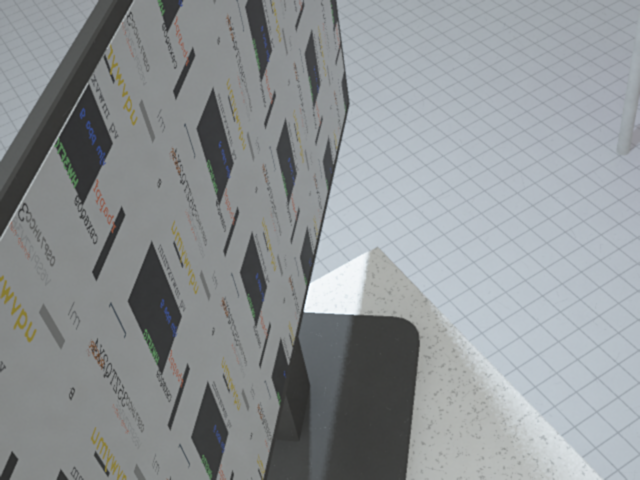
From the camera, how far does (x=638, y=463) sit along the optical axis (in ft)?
4.586

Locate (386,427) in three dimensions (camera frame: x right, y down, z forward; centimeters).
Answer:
(5.5, 15.6, 70.6)

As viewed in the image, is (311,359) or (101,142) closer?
(101,142)

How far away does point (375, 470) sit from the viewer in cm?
68.1

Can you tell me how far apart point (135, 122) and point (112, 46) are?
34 mm

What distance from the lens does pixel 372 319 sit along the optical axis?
78.5 centimetres

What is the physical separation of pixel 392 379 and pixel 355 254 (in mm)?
1061

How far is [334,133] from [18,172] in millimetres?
514

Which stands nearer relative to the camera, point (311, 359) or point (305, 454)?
point (305, 454)

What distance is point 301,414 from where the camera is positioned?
2.335ft

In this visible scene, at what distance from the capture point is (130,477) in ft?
1.156

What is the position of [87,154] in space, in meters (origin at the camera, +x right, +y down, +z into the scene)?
(-0.084, -0.031, 0.306)

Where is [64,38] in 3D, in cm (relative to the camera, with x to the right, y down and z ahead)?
(-76.3, -60.2, 253.6)

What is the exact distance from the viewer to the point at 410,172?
194.5 cm

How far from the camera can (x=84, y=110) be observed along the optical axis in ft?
0.994

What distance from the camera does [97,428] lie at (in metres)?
0.321

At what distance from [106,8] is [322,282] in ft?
1.761

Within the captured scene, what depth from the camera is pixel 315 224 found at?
694 millimetres

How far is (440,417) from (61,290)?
485 millimetres

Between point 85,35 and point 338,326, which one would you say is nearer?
point 85,35

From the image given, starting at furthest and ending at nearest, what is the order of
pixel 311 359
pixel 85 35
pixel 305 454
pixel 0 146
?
pixel 0 146 > pixel 311 359 > pixel 305 454 > pixel 85 35

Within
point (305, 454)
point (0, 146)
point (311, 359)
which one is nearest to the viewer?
point (305, 454)

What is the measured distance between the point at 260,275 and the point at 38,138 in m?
0.273
